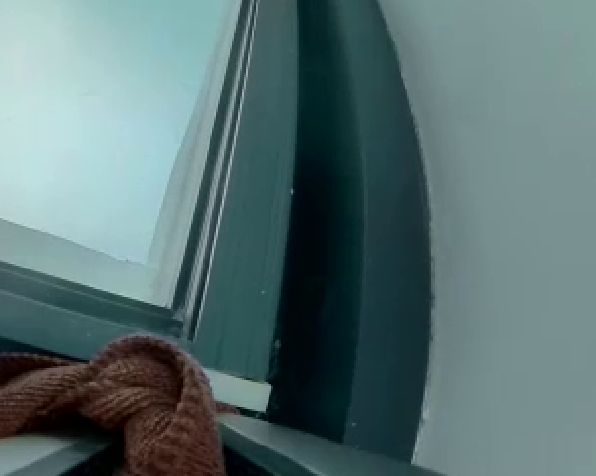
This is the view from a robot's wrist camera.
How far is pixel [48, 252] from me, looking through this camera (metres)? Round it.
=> Depth: 0.13 m.
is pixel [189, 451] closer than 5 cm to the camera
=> No.
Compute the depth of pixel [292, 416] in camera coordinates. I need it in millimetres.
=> Looks like 97 mm.
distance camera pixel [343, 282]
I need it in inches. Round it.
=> Maybe 4 in.
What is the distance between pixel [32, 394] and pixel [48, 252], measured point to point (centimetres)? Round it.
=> Approximately 11 cm.
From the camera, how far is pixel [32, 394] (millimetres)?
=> Estimated at 55 mm.
